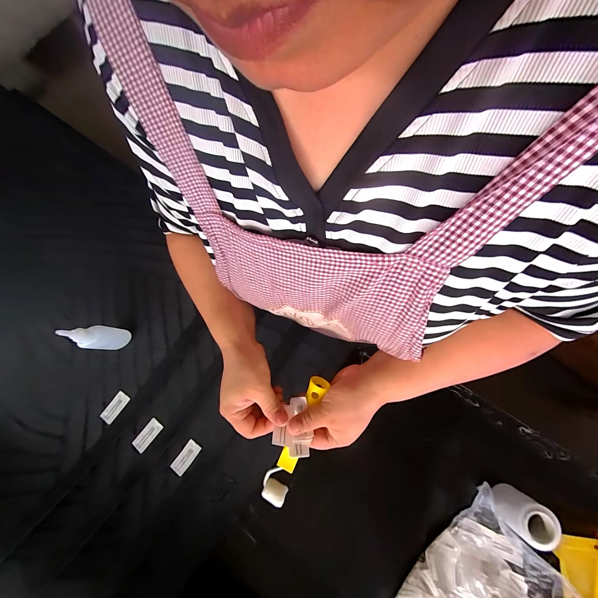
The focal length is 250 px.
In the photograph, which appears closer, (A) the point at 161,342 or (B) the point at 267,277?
(B) the point at 267,277

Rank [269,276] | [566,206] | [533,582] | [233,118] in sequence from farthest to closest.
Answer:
[533,582]
[269,276]
[233,118]
[566,206]

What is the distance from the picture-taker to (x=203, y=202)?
24.1 cm

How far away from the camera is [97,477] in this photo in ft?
1.359

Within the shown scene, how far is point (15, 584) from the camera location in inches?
13.87

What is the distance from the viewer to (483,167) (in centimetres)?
14.2

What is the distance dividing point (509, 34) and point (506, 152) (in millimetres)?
48

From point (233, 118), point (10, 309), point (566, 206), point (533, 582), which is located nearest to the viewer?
point (566, 206)

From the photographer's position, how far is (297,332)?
478 millimetres

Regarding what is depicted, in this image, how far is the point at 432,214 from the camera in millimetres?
166

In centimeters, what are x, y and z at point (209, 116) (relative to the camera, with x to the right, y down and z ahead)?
(-6.6, -13.5, 18.7)

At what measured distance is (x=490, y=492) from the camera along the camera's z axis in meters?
0.375

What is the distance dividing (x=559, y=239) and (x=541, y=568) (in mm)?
463

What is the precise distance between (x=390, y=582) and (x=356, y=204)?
560 millimetres

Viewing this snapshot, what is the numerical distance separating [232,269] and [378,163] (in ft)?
0.631

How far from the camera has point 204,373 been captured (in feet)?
1.532

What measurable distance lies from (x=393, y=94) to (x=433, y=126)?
2.8 cm

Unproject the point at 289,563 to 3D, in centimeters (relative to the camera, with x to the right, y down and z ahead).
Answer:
(-1.5, 42.4, 40.5)

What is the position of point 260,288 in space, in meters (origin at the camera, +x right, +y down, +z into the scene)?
(-0.045, -0.012, 0.293)

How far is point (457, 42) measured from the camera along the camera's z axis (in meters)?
0.115

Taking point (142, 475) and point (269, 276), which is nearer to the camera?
point (269, 276)

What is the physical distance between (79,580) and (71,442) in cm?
18.8

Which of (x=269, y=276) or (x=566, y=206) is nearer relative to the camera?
(x=566, y=206)
